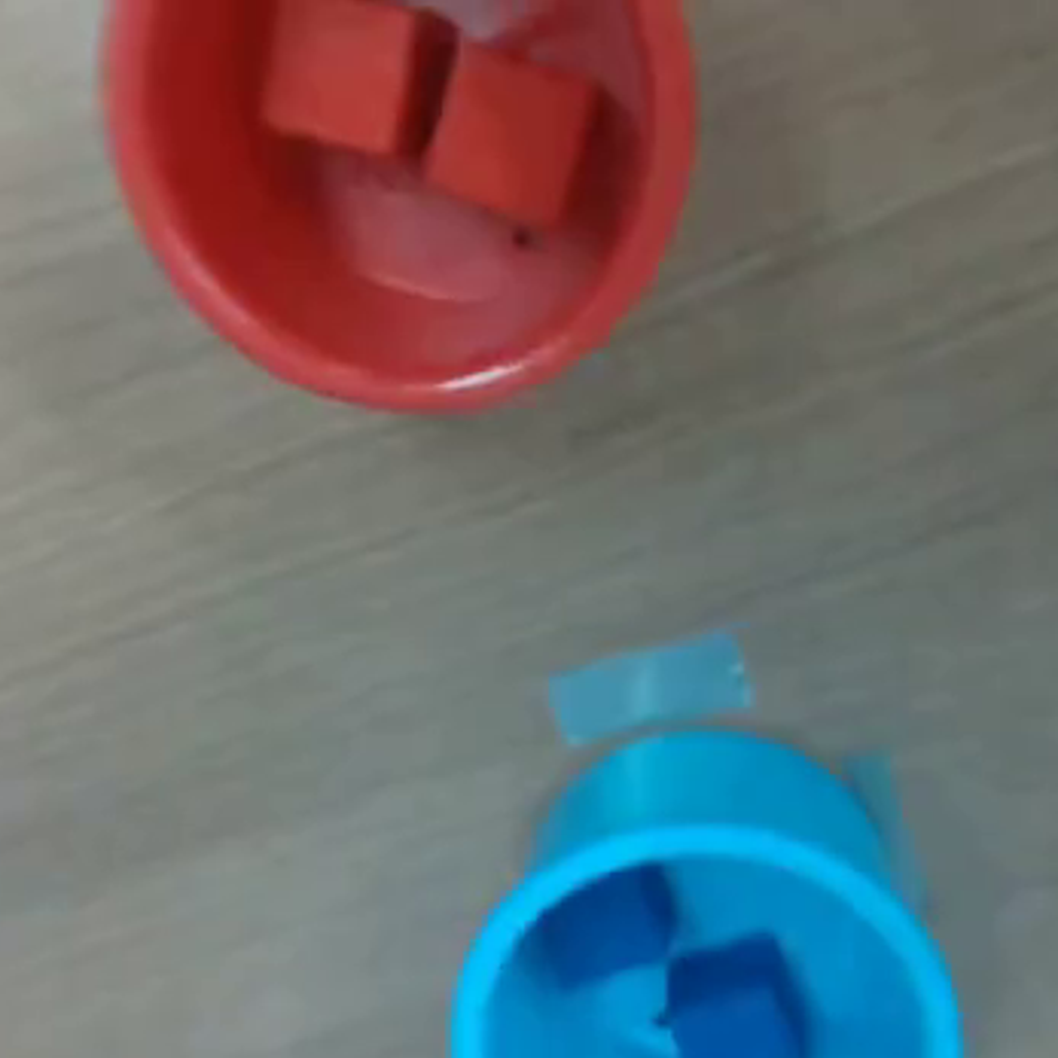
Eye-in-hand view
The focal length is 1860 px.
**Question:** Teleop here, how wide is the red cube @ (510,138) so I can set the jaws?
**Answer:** The red cube @ (510,138): about 3 centimeters.

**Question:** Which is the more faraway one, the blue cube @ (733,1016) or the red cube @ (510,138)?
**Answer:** The blue cube.

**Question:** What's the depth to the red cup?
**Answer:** The red cup sits about 37 centimeters away.

